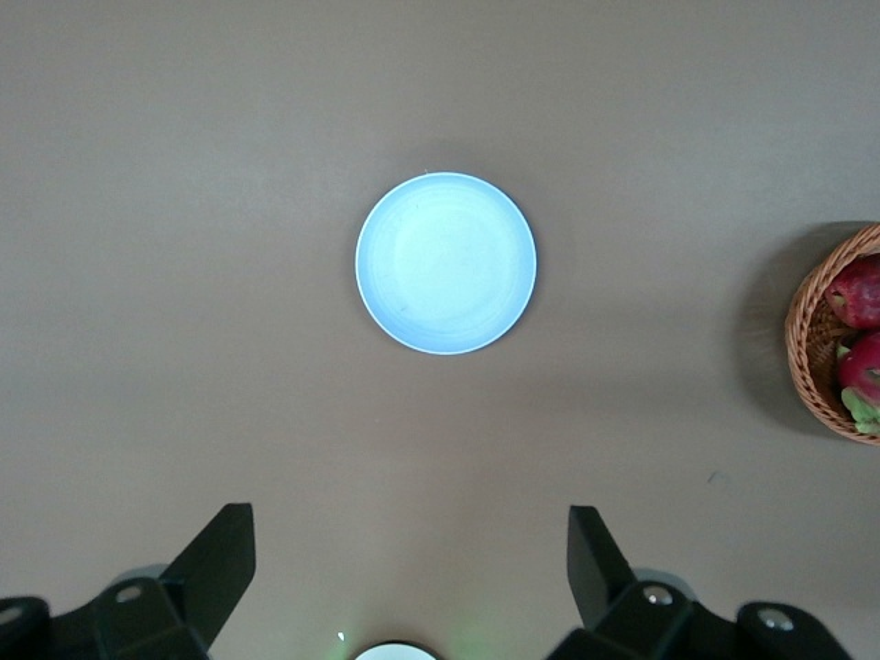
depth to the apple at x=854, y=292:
53 cm
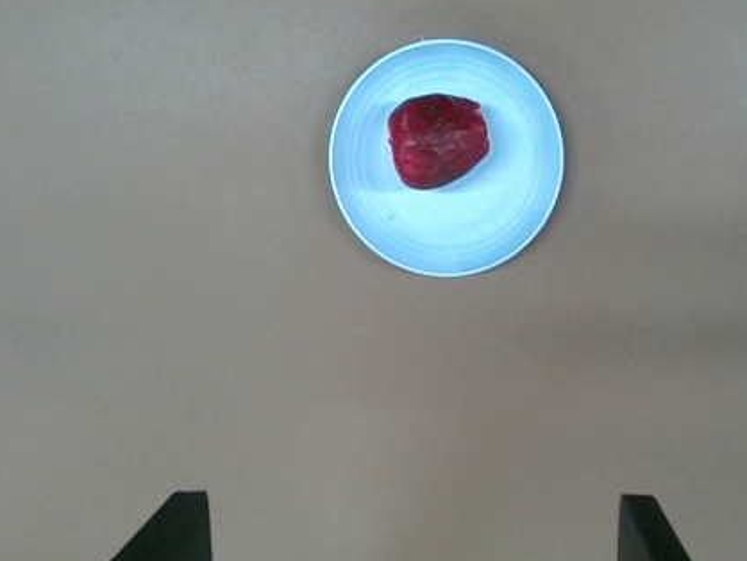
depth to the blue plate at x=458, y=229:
62 cm
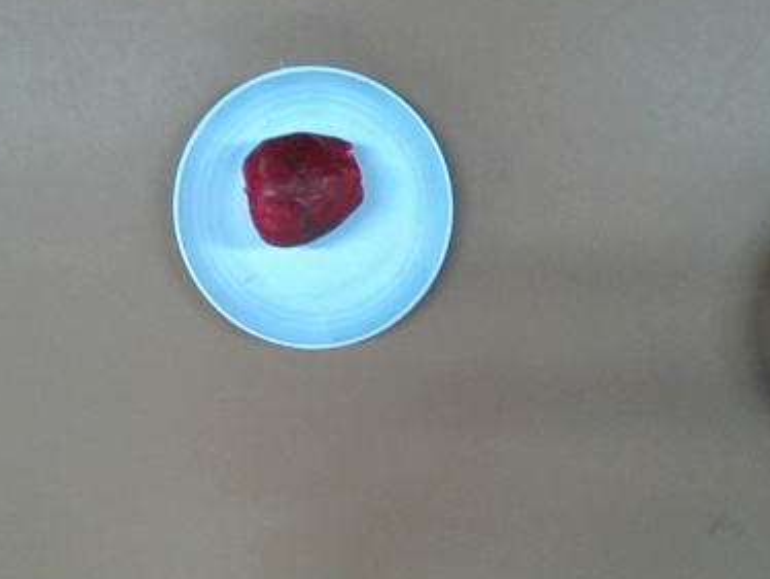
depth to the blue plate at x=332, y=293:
60 cm
